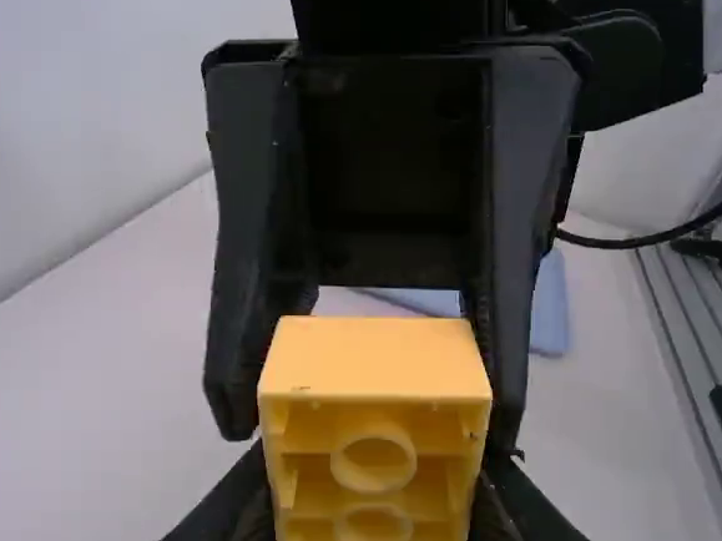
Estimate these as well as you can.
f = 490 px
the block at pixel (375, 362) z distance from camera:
2.9 inches
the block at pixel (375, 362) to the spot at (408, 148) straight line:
2.7 inches
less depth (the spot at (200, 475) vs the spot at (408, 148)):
the spot at (408, 148)
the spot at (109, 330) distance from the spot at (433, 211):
16.2 inches
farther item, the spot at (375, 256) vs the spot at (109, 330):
the spot at (109, 330)
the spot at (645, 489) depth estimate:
16.6 inches
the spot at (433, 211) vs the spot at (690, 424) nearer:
the spot at (433, 211)
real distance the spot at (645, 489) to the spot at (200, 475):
15.0 inches
